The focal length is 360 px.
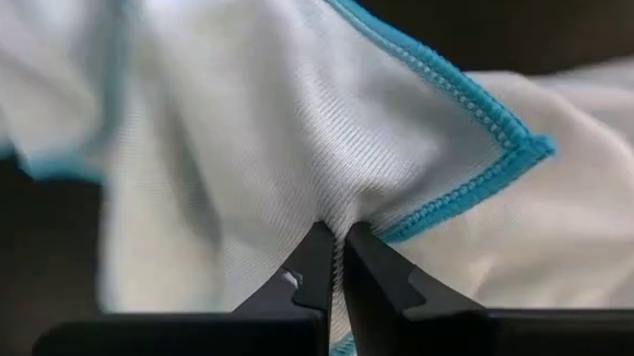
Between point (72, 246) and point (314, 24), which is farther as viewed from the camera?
point (72, 246)

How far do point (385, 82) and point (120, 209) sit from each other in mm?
107

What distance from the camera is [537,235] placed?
0.414 ft

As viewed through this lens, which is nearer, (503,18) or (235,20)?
(235,20)

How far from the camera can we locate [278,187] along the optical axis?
0.11 metres

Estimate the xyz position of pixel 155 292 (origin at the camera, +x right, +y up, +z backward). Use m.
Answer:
(-0.065, -0.046, -0.141)

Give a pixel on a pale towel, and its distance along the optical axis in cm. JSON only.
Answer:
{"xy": [291, 129], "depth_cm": 10.9}

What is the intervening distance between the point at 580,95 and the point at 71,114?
196mm

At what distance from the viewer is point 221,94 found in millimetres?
119

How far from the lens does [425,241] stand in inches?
4.38

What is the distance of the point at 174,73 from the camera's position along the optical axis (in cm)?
12.3

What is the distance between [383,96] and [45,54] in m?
0.12

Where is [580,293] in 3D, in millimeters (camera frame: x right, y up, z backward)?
(104, -45, -140)

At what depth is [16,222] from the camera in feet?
0.57

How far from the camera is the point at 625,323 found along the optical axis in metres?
0.04

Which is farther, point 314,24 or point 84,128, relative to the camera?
point 84,128

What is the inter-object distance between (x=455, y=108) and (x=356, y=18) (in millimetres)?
43

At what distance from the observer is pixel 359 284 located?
0.269 ft
